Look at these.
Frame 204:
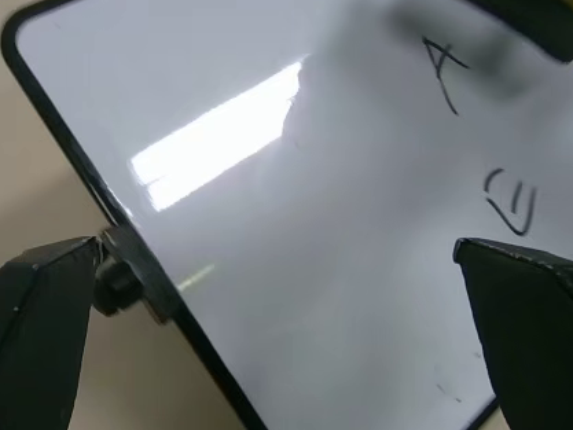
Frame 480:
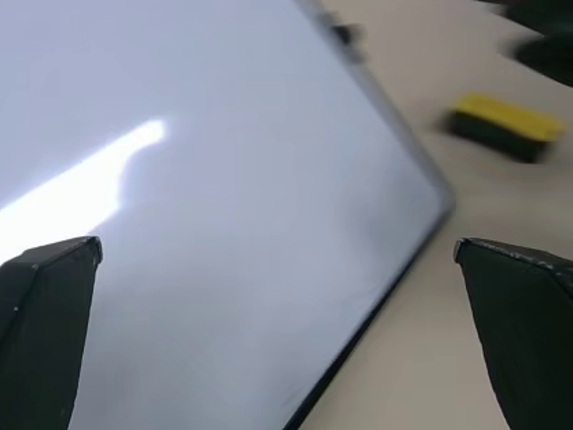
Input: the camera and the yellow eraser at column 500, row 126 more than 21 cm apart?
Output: yep
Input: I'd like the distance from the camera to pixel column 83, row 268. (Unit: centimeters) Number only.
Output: 9.3
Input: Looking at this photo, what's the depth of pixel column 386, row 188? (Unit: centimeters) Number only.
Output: 27.4
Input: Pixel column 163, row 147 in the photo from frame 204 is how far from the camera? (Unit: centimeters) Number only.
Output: 17.1
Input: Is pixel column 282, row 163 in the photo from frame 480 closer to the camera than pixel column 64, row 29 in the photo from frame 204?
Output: nope
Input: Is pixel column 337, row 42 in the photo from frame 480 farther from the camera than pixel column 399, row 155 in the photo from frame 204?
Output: yep
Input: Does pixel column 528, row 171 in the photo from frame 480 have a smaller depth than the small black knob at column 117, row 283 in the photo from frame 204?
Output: nope
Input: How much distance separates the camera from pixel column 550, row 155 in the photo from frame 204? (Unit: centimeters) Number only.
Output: 24.0
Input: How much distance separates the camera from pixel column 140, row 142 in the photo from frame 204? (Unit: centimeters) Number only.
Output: 16.8
